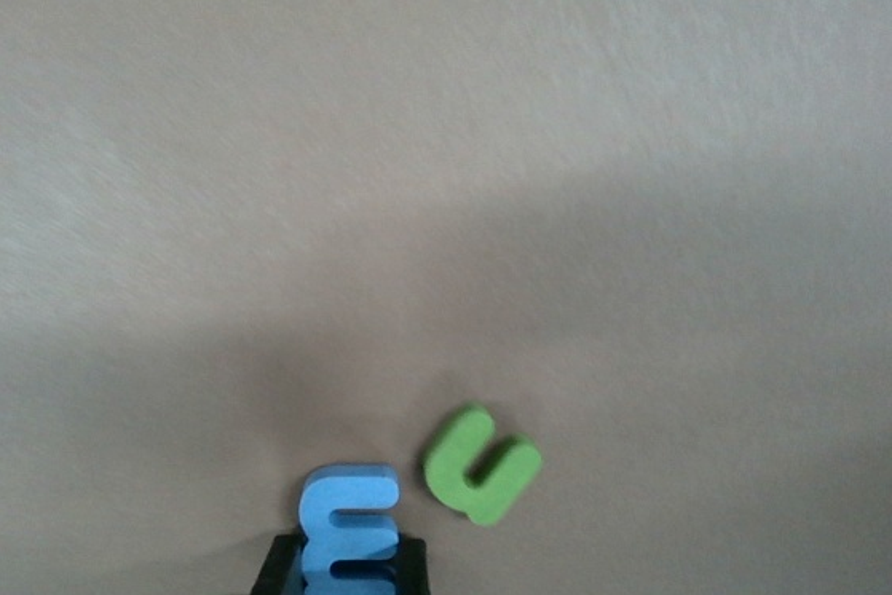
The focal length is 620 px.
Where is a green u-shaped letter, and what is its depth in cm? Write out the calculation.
Location: (477, 464)
Endpoints: (434, 434), (519, 496)
Size in pixels = √((519 - 434)² + (496 - 434)²) = 105 px
True size ≈ 2.6 cm
Depth = focal length × true size / size in pixels = 620 × 2.6 / 105 = 15.4 cm
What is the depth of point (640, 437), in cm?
15.5
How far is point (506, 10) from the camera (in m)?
0.135
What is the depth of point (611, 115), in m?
0.139
